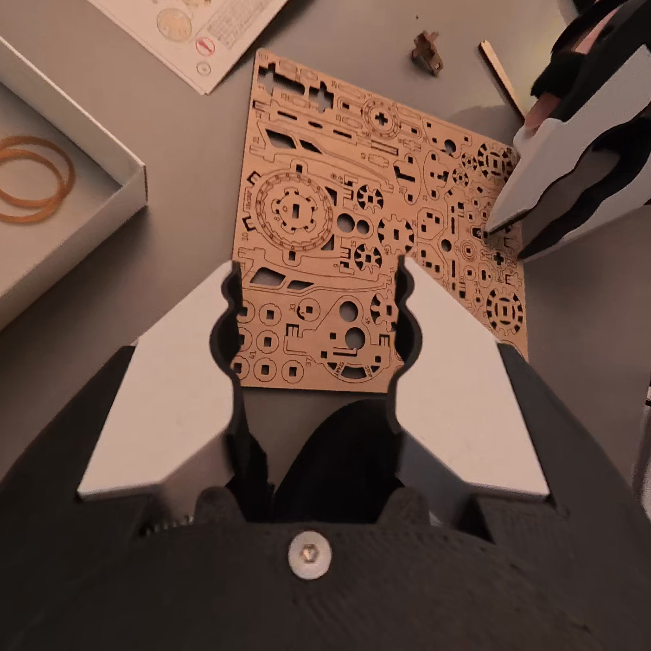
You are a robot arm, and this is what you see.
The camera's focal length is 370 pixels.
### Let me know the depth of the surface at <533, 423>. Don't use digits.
seventy-four millimetres

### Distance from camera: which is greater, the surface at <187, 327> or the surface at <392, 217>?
the surface at <392, 217>

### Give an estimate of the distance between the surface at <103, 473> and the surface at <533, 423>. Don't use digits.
seventy-nine millimetres

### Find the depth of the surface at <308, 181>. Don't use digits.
one hundred eighty-three millimetres

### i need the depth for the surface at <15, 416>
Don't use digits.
one hundred thirty-one millimetres

